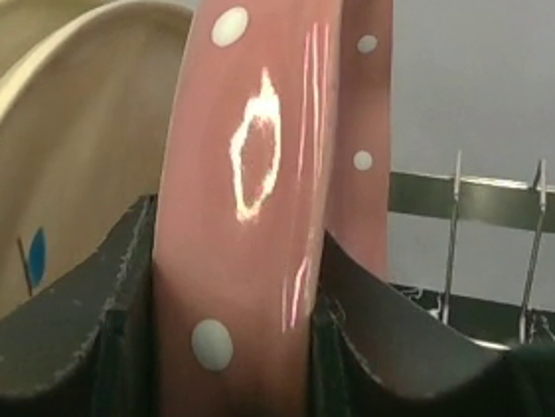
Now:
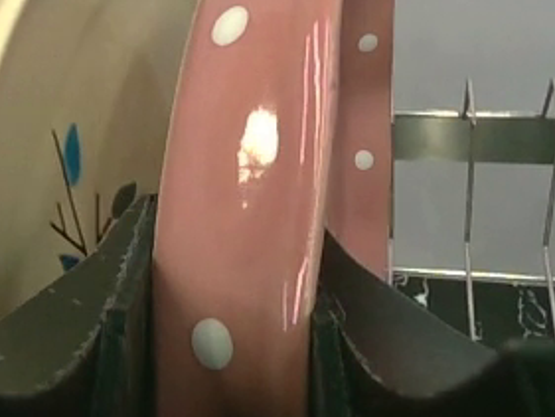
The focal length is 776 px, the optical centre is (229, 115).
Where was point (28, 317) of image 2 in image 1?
on the gripper
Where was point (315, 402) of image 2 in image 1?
on the gripper
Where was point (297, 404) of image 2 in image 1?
on the gripper
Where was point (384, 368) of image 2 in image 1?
on the gripper
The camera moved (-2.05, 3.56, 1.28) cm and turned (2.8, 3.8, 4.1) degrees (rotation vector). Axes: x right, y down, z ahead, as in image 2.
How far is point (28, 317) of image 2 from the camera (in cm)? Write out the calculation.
Match in image 1: it moves with the camera, so can't triangulate
Estimated depth ≈ 8.8 cm
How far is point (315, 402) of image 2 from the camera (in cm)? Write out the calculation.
Match in image 1: it moves with the camera, so can't triangulate
Estimated depth ≈ 8.6 cm
